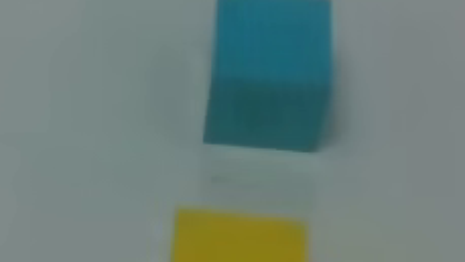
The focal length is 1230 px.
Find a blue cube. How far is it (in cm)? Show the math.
Pixel: (269, 66)
Edges: (212, 64), (333, 75)
Span in pixels = sqrt((333 - 212)^2 + (75 - 64)^2) = 121 px
True span: about 3.9 cm
Distance = focal length * true span / span in pixels = 1230 * 3.9 / 121 = 39.6 cm
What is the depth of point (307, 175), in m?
0.421
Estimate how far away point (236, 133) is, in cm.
42.4
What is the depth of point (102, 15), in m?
0.468
